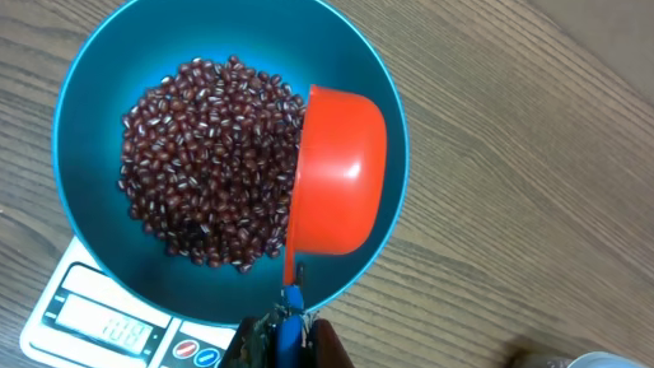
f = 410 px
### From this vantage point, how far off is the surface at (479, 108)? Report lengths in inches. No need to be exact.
The surface at (479, 108) sits about 15 in away.

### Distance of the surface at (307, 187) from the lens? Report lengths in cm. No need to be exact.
It's roughly 13 cm from the lens.

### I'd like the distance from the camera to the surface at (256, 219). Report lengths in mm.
Looks like 240 mm.

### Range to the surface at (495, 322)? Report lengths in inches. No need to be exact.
Looks like 14 in.

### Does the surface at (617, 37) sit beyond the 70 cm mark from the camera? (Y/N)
N

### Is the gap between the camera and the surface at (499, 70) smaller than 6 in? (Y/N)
N

